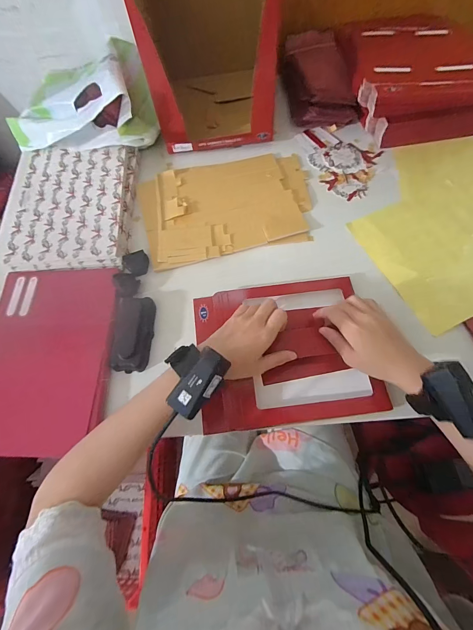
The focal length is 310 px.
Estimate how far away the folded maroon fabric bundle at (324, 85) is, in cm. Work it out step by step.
Edge pixels: (305, 31), (328, 126)
Real size: about 19.3 cm
Size in the image = sqrt((328 - 305)^2 + (126 - 31)^2) = 98 px
Depth = focal length * real size / size in the image = 310 * 19.3 / 98 = 61.1 cm
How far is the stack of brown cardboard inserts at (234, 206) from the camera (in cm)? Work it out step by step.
Edge pixels: (144, 224), (308, 189)
Real size: about 28.7 cm
Size in the image = sqrt((308 - 144)^2 + (224 - 189)^2) = 168 px
Depth = focal length * real size / size in the image = 310 * 28.7 / 168 = 53.0 cm
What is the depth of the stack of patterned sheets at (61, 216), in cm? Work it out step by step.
Edge pixels: (5, 207), (132, 207)
Real size: about 21.4 cm
Size in the image = 132 - 5 = 127 px
Depth = focal length * real size / size in the image = 310 * 21.4 / 127 = 52.2 cm
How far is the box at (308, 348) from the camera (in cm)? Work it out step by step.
Edge pixels: (201, 425), (391, 401)
Real size: about 26.3 cm
Size in the image = sqrt((391 - 201)^2 + (425 - 401)^2) = 192 px
Depth = focal length * real size / size in the image = 310 * 26.3 / 192 = 42.5 cm
